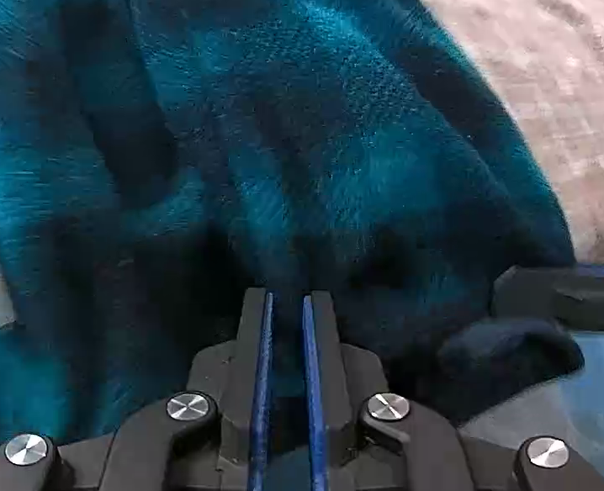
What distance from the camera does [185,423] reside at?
7.7 centimetres

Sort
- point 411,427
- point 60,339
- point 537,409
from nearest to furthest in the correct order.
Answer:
point 411,427 → point 60,339 → point 537,409

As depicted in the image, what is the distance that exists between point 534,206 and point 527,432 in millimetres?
600

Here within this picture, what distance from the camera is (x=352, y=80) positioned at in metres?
0.15

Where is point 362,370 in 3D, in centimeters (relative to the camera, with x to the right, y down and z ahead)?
(1.2, 2.5, 10.0)

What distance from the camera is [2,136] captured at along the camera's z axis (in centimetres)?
10.6

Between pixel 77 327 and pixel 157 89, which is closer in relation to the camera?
pixel 77 327

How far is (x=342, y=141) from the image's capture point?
147 mm

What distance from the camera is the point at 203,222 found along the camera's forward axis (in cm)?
13.5

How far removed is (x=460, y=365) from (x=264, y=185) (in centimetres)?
8.3

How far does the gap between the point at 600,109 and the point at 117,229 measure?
384mm

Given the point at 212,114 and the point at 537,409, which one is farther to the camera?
the point at 537,409

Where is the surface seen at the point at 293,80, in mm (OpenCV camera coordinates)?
(-2, -48, 146)

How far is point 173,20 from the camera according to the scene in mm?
142

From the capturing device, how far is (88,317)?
0.11 meters

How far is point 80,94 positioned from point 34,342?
70 mm

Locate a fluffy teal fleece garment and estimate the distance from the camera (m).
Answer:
(13, 48), 0.112 m

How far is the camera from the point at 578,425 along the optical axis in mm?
693
